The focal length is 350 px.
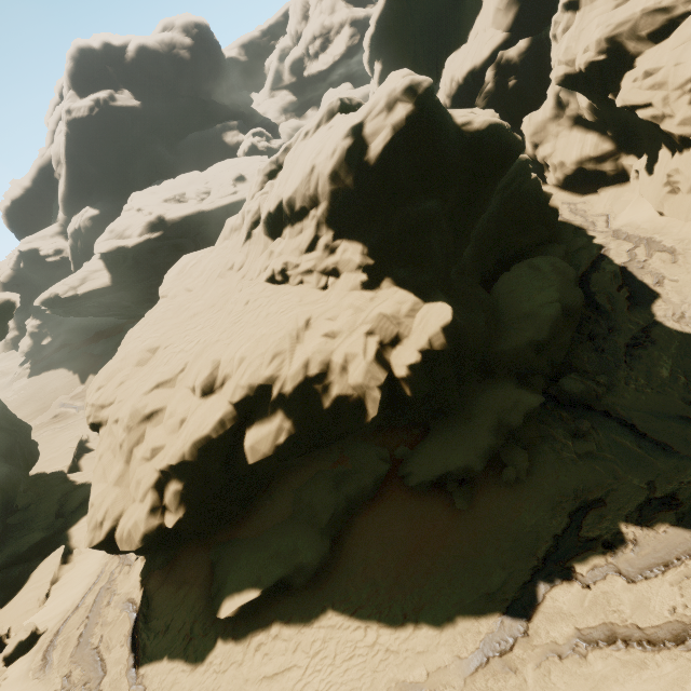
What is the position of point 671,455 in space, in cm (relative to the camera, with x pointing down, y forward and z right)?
(307, 969, 913)

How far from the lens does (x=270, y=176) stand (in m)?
19.2

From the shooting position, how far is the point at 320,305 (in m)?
12.5

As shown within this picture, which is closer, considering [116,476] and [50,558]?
[116,476]

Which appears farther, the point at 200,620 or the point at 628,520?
the point at 200,620

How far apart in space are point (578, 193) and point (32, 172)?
102164mm

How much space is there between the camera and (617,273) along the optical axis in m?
16.2

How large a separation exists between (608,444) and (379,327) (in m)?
7.90

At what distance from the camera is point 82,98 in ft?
216

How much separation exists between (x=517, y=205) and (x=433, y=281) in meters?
11.3

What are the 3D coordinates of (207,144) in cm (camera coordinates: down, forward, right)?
(-4047, 6944, -2767)

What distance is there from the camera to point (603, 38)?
55.6 feet

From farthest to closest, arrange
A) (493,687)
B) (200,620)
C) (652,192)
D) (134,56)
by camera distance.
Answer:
(134,56) > (652,192) > (200,620) > (493,687)

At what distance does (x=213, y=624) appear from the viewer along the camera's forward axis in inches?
450

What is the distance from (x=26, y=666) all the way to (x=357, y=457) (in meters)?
16.9

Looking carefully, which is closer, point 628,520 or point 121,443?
point 628,520

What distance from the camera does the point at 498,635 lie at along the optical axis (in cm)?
863

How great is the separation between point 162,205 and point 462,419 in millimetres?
48665

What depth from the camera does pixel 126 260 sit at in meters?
43.5

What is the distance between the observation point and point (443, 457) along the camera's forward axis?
11.4 m

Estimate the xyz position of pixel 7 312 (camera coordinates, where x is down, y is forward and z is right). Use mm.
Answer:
(-3059, 32094, -31442)

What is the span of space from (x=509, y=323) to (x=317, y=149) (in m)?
10.1

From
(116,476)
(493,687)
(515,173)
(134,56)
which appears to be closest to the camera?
(493,687)
